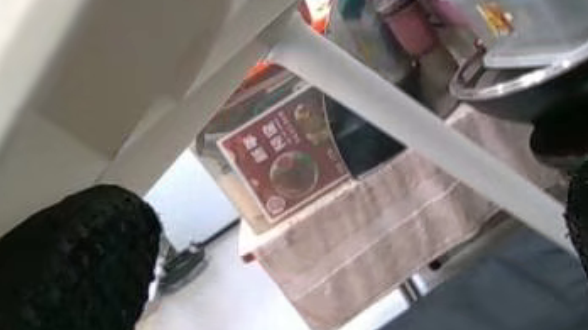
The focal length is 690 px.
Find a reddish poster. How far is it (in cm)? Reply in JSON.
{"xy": [283, 154], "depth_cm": 124.4}
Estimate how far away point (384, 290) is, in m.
1.287
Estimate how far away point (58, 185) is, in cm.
8.4
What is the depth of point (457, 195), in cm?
124.5
